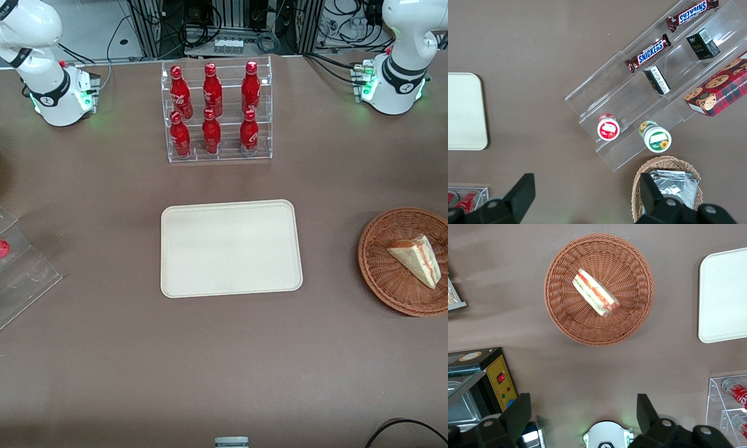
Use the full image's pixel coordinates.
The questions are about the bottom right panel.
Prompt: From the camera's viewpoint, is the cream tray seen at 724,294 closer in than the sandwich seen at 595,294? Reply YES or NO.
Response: NO

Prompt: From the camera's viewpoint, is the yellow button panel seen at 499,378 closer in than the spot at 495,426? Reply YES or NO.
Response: NO

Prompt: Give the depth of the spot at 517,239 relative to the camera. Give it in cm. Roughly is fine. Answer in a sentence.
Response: In this image, the depth of the spot at 517,239 is roughly 48 cm.

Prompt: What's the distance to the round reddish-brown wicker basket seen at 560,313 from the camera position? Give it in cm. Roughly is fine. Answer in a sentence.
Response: Looking through the camera, the round reddish-brown wicker basket seen at 560,313 is about 52 cm away.

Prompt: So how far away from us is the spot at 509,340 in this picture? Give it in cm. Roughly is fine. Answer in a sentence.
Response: The distance from the camera to the spot at 509,340 is 59 cm.

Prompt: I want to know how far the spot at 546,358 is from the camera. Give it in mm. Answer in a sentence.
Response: The spot at 546,358 is at a depth of 613 mm.

